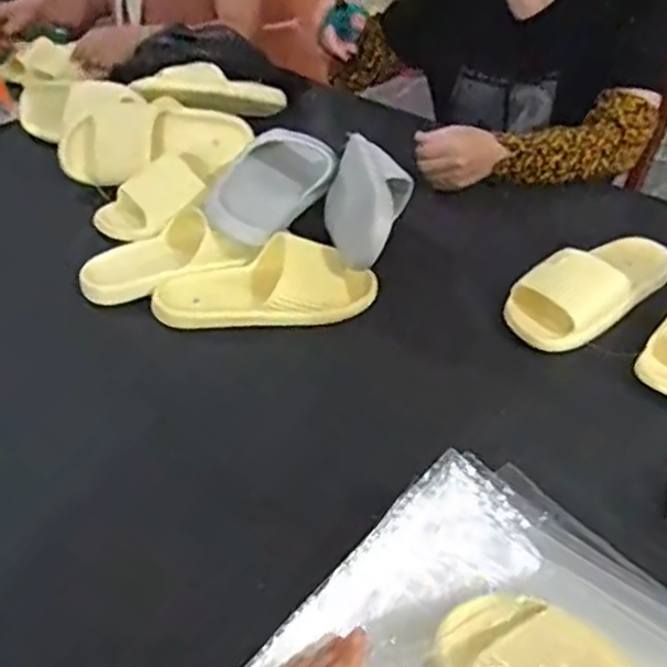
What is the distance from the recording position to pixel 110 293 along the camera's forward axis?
2.837ft

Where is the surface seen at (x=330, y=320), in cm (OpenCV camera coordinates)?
(-0.3, -1.3, 85.1)

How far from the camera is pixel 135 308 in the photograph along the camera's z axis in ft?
2.86

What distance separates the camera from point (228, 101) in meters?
1.27

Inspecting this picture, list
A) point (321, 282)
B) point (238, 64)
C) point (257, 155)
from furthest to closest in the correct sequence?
1. point (238, 64)
2. point (257, 155)
3. point (321, 282)

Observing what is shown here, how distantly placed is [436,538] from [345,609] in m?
0.09

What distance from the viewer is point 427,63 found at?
4.693 feet

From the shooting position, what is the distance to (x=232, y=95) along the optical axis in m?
1.27

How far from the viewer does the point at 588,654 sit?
0.45 m

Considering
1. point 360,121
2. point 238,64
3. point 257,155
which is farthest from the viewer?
point 360,121

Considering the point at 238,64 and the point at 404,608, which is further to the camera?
the point at 238,64

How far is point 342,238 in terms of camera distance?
0.89m

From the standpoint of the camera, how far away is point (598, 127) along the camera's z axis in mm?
1106

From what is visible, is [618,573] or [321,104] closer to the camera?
[618,573]

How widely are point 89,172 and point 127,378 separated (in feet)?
1.10

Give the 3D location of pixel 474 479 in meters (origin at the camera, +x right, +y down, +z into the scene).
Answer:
(0.110, 0.113, 0.575)

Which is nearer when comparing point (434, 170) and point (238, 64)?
point (434, 170)

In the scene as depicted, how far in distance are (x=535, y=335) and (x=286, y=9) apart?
70.19 inches

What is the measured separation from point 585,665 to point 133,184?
836 millimetres

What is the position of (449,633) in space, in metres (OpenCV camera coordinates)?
(0.079, 0.204, 0.495)

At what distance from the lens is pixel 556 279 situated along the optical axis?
837 mm

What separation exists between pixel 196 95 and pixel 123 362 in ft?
1.73

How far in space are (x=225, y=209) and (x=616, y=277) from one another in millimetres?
447
